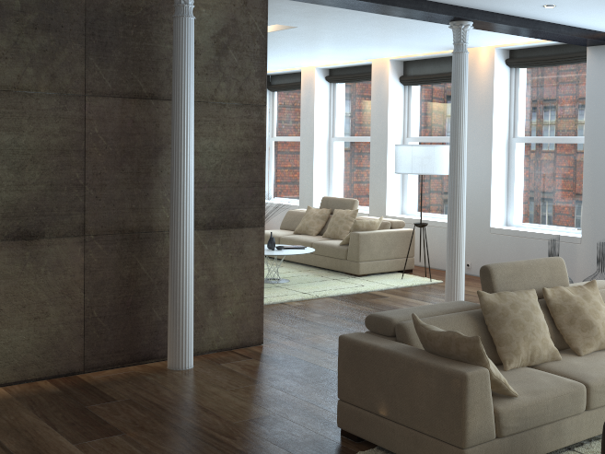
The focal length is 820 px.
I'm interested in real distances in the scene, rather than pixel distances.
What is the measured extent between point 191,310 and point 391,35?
4.71 meters

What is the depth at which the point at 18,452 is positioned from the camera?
4.54 meters

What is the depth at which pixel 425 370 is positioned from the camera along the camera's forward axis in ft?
13.6

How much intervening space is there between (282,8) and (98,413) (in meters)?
4.29

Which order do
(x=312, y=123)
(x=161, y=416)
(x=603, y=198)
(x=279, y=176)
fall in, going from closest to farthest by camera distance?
(x=161, y=416) → (x=603, y=198) → (x=312, y=123) → (x=279, y=176)

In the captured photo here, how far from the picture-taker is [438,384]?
161 inches

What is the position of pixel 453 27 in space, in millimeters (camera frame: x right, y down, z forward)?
(1445, -1913, 7673)

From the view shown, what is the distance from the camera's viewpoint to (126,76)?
6031mm

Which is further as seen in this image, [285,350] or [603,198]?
[603,198]

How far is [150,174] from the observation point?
622cm

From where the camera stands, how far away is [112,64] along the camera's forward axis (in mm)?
5961

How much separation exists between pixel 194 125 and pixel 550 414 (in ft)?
11.4

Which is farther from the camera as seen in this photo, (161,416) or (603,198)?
(603,198)

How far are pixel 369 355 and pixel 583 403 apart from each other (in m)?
1.22

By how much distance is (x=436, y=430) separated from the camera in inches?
162

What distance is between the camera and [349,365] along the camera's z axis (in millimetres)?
4658

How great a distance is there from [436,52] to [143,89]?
6064 mm

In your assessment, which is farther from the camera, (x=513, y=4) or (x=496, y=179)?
(x=496, y=179)

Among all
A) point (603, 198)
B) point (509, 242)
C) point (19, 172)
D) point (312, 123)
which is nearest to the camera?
point (19, 172)

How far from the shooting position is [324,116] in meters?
13.7

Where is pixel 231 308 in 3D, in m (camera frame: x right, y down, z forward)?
(-0.57, 0.66, 6.74)

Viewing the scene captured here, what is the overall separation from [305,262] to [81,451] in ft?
23.0

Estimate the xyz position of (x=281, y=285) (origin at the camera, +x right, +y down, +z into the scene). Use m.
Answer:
(-0.25, 0.70, 9.77)
